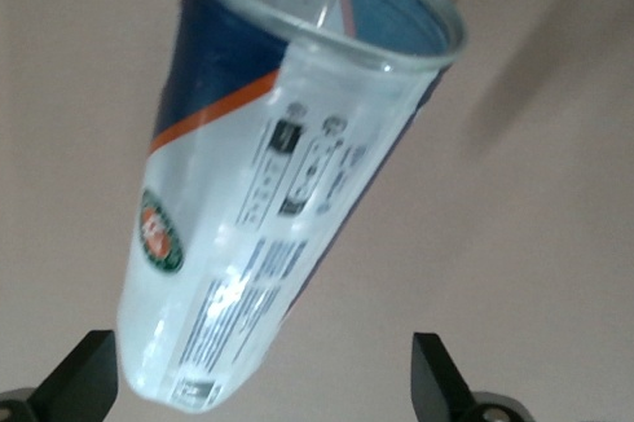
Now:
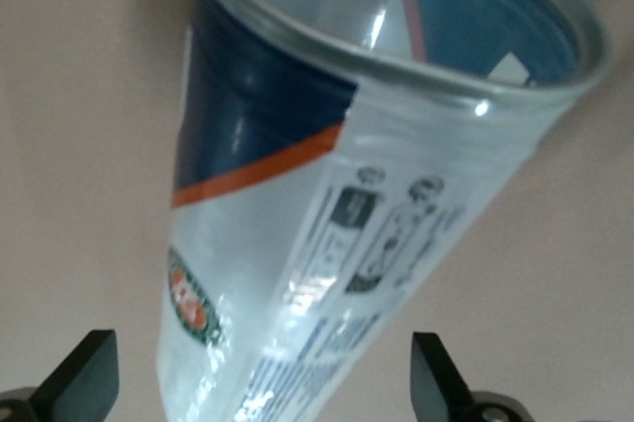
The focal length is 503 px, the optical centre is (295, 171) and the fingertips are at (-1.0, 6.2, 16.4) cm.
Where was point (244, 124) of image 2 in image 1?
[211, 72]
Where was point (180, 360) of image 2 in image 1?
[142, 298]
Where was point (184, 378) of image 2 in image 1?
[143, 316]
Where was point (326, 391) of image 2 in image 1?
[265, 326]
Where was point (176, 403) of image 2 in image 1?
[134, 347]
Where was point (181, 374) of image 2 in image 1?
[142, 313]
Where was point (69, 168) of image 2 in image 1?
[55, 139]
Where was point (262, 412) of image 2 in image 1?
[207, 344]
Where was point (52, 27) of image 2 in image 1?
[59, 13]
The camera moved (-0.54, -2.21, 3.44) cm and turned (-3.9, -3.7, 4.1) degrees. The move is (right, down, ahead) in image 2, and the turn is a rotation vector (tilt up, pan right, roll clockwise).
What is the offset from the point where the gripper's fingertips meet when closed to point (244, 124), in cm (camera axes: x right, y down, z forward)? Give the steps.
Same point in image 1: (211, 72)
Lens distortion: small
Corrected for the turn = (211, 72) rotated by (3.9, 3.7, -4.1) degrees = (235, 42)
Disparity in y = 42 - 124 = -82 px
Pixels from centre = 42 - 171 = -129 px
Depth = (focal length · move down - pixels from centre · move ahead) / disparity = (503 · (-2.21) - (-129) · 3.44) / (-82) = (-1111.63 - (-443.76)) / (-82) = -667.87 / (-82) = 8.1 cm
Right of the camera = (x - centre x) · depth / focal length = (244 - 295) · 8.1 / 503 = -0.8 cm
Down from the camera = (y - centre y) · depth / focal length = (124 - 171) · 8.1 / 503 = -0.8 cm
Offset = (right, down, depth) - fingertips = (-0.8, -0.8, 8.1) - (-1.0, 6.2, 16.4) = (0.2, -7.0, -8.3) cm
Between the fingers? no
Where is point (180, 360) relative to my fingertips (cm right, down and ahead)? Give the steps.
Same point in image 1: (142, 298)
Lens distortion: small
Corrected for the turn = (142, 298) rotated by (3.9, 3.7, -4.1) degrees = (187, 269)
Disparity in y = 269 - 360 = -91 px
Pixels from centre = 269 - 171 = 98 px
Depth = (focal length · move down - pixels from centre · move ahead) / disparity = (503 · (-2.21) - 98 · 3.44) / (-91) = (-1111.63 - 337.12) / (-91) = -1448.75 / (-91) = 15.9 cm
Right of the camera = (x - centre x) · depth / focal length = (180 - 295) · 15.9 / 503 = -3.6 cm
Down from the camera = (y - centre y) · depth / focal length = (360 - 171) · 15.9 / 503 = 6.0 cm
Offset = (right, down, depth) - fingertips = (-3.6, 6.0, 15.9) - (-1.0, 6.2, 16.4) = (-2.6, -0.2, -0.5) cm
Between the fingers? maybe
